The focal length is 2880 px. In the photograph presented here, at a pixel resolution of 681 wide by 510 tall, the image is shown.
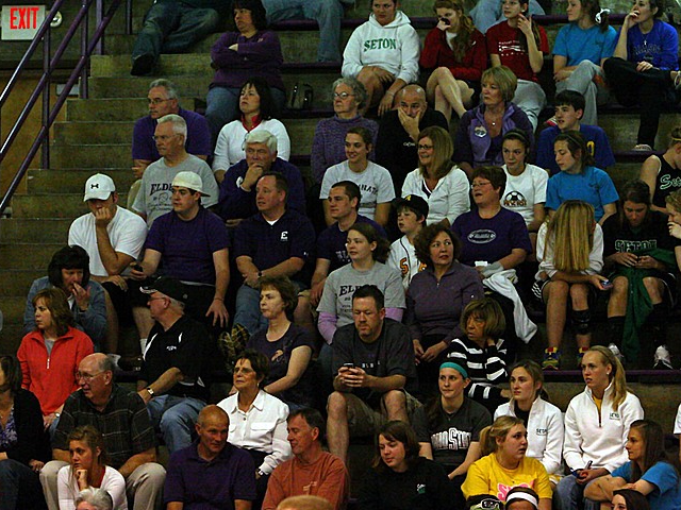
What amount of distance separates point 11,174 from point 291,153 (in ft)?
18.5

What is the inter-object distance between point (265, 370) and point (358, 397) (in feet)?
1.79

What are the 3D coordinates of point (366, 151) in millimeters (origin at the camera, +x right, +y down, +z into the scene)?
(171, -679, 18844)

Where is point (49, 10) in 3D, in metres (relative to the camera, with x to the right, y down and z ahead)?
(-2.53, -2.13, 25.06)

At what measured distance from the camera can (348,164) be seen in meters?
18.9

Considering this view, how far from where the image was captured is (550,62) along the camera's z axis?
851 inches

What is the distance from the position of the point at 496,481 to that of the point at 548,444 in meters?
0.80

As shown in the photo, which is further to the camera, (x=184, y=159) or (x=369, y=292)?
(x=184, y=159)

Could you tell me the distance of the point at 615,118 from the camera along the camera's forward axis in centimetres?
2072

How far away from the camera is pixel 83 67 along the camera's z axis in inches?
856

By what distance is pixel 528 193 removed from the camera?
1861 centimetres

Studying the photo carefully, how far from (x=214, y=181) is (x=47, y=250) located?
4.13ft

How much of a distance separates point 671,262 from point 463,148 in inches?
102

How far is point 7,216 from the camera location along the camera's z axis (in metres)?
25.0

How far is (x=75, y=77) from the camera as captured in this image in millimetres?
21064

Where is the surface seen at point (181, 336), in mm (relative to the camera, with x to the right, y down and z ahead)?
(-917, 469, 16610)

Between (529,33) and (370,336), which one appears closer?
(370,336)

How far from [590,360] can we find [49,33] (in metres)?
7.27

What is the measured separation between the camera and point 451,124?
20578mm

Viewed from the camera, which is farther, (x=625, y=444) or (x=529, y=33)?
(x=529, y=33)

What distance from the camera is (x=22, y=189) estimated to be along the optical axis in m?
25.9
